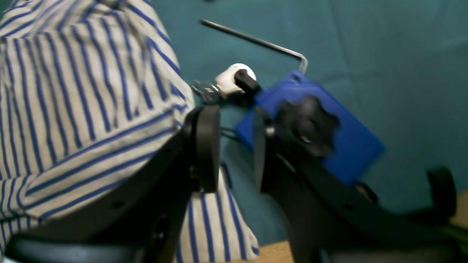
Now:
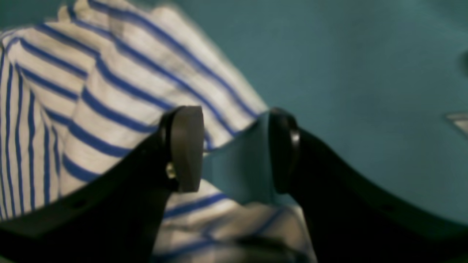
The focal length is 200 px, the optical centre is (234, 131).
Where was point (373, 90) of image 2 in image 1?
[170, 19]
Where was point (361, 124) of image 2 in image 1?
[170, 34]
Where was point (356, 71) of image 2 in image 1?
[161, 13]
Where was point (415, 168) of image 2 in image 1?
[195, 45]
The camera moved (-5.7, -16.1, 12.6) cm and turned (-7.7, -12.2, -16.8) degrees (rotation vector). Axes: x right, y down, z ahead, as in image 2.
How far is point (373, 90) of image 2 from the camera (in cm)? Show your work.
Same point in image 1: (170, 19)
Lens distortion: small
Without the rotation = (170, 19) rotated by (7.7, 12.2, 16.8) degrees = (251, -24)
Shift in x = 251 - 373 = -122 px
Pixels from centre = 251 - 234 = 17 px
Depth = (focal length × move right - pixels from centre × move ahead) / shift = (200 × (-5.7) - 17 × 12.6) / (-122) = (-1140 - 214.2) / (-122) = -1354.2 / (-122) = 11.1 cm
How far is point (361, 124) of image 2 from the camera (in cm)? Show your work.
Same point in image 1: (170, 34)
Lens distortion: small
Without the rotation = (170, 34) rotated by (7.7, 12.2, 16.8) degrees = (247, -7)
Shift in y = -7 - 124 = -131 px
Pixels from centre = -7 - 131 = -138 px
Depth = (focal length × move down - pixels from centre × move ahead) / shift = (200 × (-16.1) - (-138) × 12.6) / (-131) = (-3220 - (-1738.8)) / (-131) = -1481.2 / (-131) = 11.3 cm
